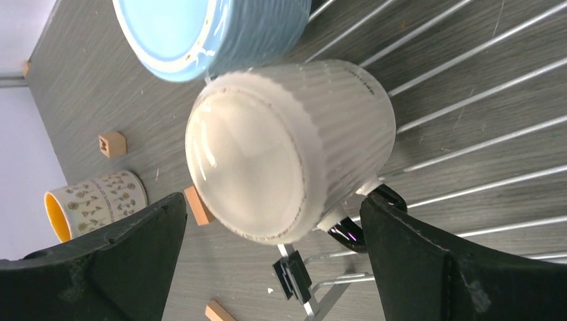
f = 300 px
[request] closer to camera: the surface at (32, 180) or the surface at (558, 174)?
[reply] The surface at (558, 174)
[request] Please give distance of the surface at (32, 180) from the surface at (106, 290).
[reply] Around 87.5 cm
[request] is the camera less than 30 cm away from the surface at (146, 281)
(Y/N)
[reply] Y
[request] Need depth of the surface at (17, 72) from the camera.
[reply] Around 73.0 cm
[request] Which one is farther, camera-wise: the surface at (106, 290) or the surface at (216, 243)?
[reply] The surface at (216, 243)
